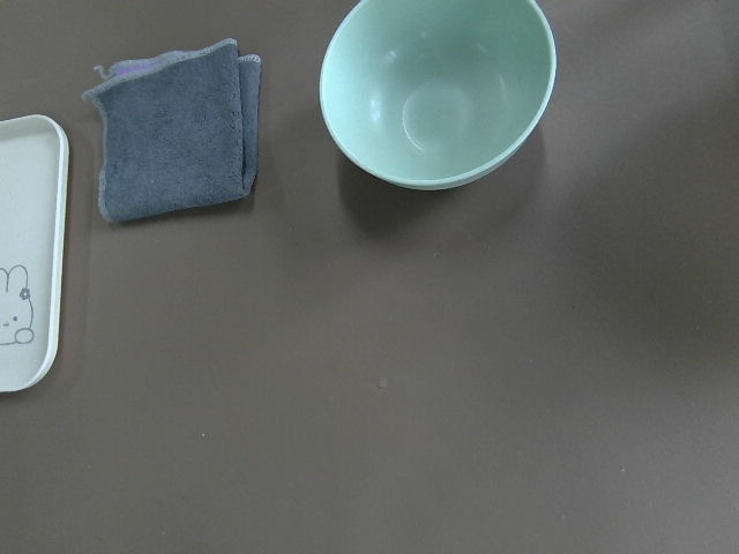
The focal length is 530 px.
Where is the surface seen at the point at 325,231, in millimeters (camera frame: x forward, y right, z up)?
(365, -31, 30)

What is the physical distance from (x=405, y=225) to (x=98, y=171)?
0.257 meters

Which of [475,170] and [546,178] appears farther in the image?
[546,178]

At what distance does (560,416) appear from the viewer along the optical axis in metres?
0.308

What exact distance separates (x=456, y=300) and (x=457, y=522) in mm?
131

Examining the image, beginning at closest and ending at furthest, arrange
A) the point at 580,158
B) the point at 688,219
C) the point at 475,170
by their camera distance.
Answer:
the point at 475,170 → the point at 688,219 → the point at 580,158

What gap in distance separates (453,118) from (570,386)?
7.09 inches

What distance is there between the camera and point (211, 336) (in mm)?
374

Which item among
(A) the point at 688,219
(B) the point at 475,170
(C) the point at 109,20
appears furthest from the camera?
(C) the point at 109,20

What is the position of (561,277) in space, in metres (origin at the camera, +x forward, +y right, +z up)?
(0.320, 0.114, -0.001)

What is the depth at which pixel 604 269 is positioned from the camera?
0.315 m

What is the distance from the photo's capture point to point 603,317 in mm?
311

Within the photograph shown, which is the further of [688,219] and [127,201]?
[127,201]

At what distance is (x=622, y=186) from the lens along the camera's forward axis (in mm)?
320

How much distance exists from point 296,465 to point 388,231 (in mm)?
163

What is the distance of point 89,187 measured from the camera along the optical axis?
1.395 ft

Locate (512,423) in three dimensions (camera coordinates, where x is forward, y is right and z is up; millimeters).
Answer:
(314, 83, -87)

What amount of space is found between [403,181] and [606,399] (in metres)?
0.169

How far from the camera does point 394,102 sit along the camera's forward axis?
35.0 centimetres

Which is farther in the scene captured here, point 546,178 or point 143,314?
point 143,314

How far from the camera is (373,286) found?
1.148 ft

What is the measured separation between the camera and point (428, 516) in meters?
0.318

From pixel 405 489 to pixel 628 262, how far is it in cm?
18.9
